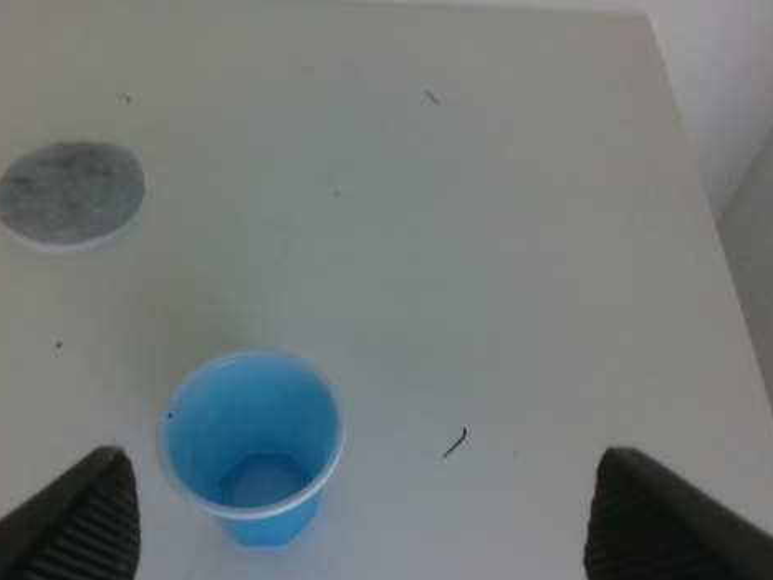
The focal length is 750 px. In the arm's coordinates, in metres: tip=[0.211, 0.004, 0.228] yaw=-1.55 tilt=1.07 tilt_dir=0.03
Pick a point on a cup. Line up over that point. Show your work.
Cup: pixel (252, 443)
Where the gripper would land: below the image
Offset right in the image ≈ -0.044 m
Offset up in the image ≈ 0.123 m
Image right, in the arm's axes = (cos(yaw), sin(yaw)) = (cos(-1.55), sin(-1.55)) = (0.021, -1.000)
Image up, in the arm's axes = (-sin(yaw), cos(yaw)) = (1.000, 0.021)
Move = offset right × image right + offset up × image up = -0.044 × (0.021, -1.000) + 0.123 × (1.000, 0.021) = (0.122, 0.047) m
New position = tip + move = (0.211, 0.004) + (0.122, 0.047) = (0.333, 0.051) m
Length of the move = √(0.122² + 0.047²) = 0.131 m
Already lined up (within 0.02 m)? 0.131 ≥ 0.02, so no
